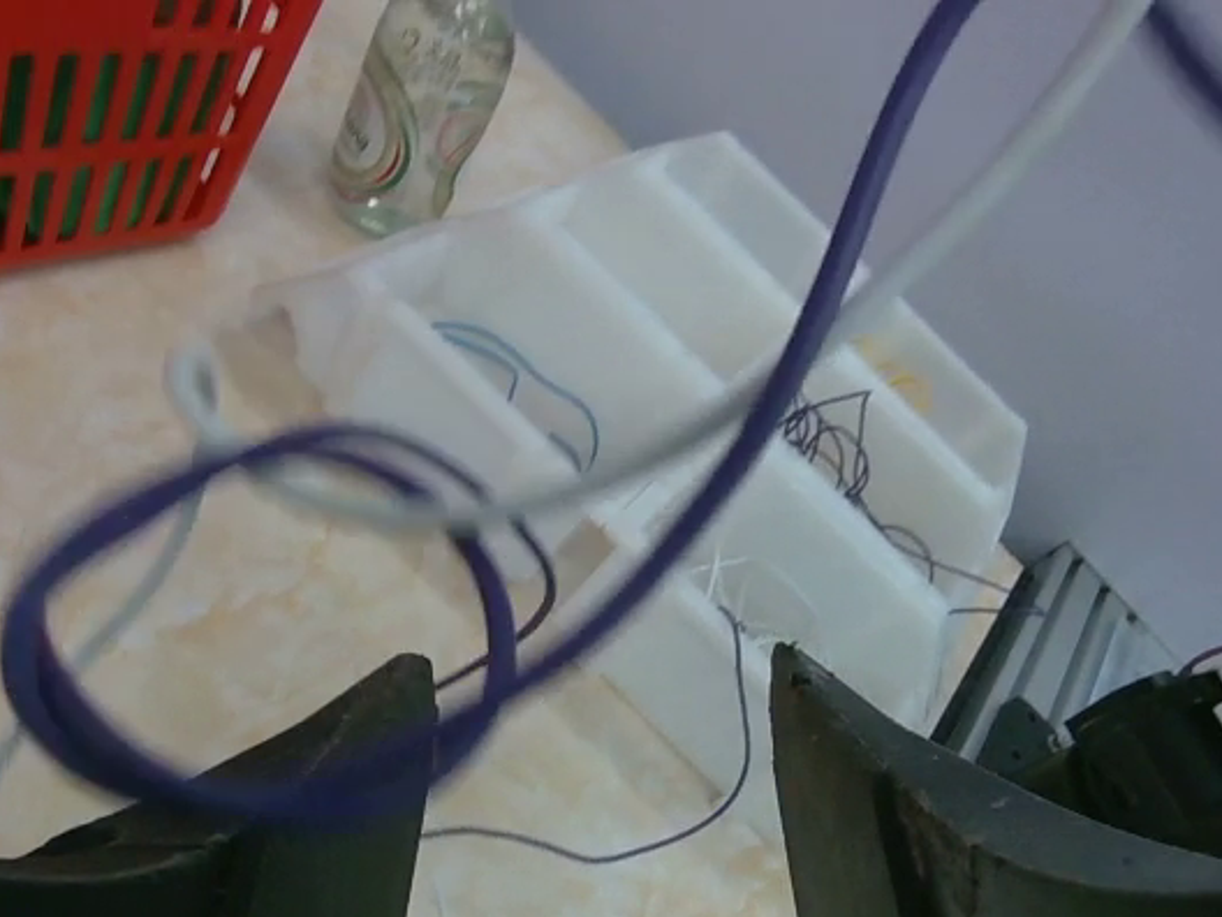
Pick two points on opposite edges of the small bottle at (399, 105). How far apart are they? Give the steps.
Actual size ≈ 6.3 cm
Edges: (355, 90), (481, 135)
Size in pixels = √((481 - 355)² + (135 - 90)²) = 134 px
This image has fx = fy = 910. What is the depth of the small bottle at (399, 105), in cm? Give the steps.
Depth = focal length × actual size / size in pixels = 910 × 6.3 / 134 = 42.8 cm
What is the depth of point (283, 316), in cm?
42.7
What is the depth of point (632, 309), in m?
0.434
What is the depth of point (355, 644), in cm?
35.5
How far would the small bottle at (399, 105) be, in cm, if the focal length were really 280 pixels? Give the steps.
Depth = focal length × actual size / size in pixels = 280 × 6.3 / 134 = 13.2 cm
